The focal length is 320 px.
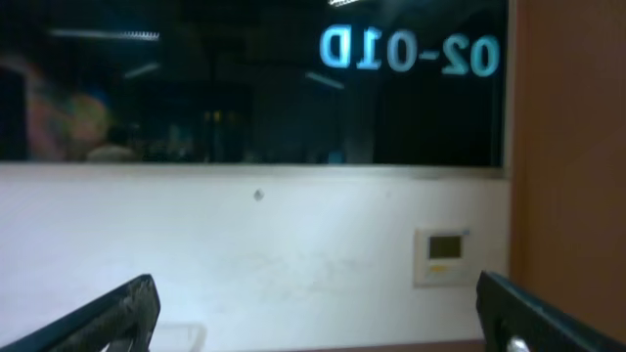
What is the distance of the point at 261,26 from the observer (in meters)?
0.678

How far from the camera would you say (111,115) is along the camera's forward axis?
638 mm

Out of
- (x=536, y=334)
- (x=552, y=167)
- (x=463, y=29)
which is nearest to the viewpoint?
(x=536, y=334)

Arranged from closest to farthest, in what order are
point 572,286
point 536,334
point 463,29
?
point 536,334
point 572,286
point 463,29

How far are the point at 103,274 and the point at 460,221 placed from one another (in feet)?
2.463

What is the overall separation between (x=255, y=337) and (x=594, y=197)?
695 mm

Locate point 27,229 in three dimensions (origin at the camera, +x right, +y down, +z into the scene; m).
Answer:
(-0.537, 0.104, 0.597)

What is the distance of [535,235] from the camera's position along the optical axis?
0.668 metres

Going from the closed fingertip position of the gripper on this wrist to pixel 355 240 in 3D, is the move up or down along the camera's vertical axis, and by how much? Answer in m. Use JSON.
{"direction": "down", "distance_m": 0.105}

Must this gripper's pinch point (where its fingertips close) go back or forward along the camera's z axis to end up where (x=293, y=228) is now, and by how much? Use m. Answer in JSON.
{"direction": "forward", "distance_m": 0.567}

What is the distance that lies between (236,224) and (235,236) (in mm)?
24

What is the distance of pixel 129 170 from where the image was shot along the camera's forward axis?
623mm

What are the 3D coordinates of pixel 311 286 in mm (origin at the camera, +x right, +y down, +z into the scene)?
(3, 235, 671)

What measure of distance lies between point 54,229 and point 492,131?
965 millimetres

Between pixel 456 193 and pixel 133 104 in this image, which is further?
pixel 456 193

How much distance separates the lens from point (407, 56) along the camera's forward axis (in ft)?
2.383

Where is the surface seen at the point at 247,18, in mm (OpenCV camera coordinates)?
(-133, -334, 674)

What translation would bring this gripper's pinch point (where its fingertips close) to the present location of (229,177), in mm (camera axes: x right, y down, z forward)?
(-164, -29, 549)

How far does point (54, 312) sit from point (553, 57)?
1113mm

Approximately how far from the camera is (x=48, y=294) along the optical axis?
23.82 inches

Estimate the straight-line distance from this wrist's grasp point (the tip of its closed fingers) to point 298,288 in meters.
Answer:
0.609

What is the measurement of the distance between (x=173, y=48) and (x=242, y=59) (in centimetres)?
14.1

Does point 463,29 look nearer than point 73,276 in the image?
No

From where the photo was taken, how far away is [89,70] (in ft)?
2.080

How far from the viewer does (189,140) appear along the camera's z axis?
0.658 meters

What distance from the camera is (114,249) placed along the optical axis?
61.7 cm

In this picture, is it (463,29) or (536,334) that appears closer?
(536,334)
